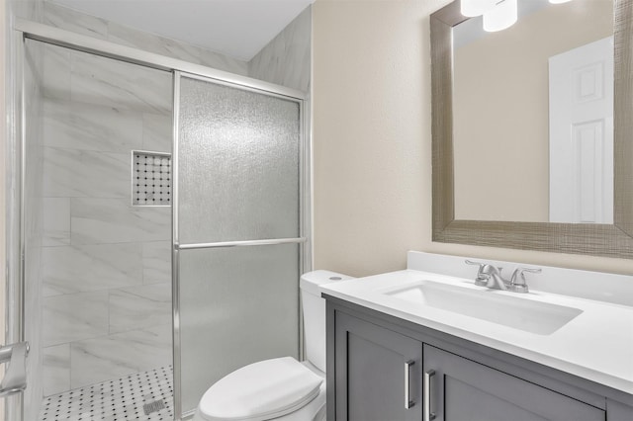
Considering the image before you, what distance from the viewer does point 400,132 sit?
1512 millimetres

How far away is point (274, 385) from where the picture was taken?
1.33 meters

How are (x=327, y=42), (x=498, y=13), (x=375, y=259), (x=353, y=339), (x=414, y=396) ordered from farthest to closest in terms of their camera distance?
(x=327, y=42) → (x=375, y=259) → (x=498, y=13) → (x=353, y=339) → (x=414, y=396)

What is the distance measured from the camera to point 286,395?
1.27m

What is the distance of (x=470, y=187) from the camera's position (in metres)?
1.26

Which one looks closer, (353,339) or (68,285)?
(353,339)

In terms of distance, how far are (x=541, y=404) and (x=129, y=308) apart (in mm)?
2413

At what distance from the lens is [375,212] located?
1.63 m

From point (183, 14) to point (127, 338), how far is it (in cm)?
218

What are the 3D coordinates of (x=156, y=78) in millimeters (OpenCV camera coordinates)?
(-1141, -943, 2402)

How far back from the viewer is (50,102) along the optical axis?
80.1 inches

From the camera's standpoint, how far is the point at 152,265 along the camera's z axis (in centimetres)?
240

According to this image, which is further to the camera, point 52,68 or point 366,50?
point 52,68

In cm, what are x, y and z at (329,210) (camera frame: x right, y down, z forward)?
(8, 0, 196)

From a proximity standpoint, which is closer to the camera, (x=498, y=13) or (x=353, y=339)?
(x=353, y=339)

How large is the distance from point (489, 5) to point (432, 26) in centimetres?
22

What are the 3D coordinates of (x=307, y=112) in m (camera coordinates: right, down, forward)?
(-0.06, -0.62, 2.11)

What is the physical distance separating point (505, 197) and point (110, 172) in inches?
91.2

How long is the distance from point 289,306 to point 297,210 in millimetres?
593

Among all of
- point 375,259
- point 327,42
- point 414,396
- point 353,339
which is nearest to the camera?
point 414,396

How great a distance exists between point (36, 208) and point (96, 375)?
3.88ft

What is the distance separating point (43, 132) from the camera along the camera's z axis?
2000 mm

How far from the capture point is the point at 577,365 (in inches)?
22.1
